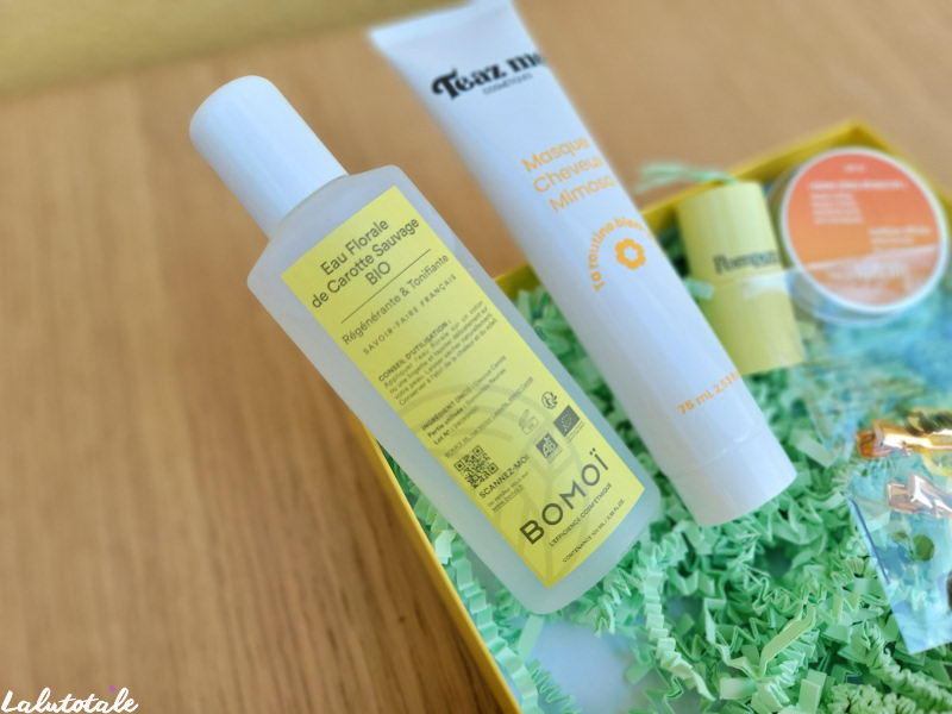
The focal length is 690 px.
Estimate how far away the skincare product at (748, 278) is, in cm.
22.6
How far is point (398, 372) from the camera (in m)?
0.154
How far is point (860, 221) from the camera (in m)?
0.240
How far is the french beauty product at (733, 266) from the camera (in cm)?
22.6
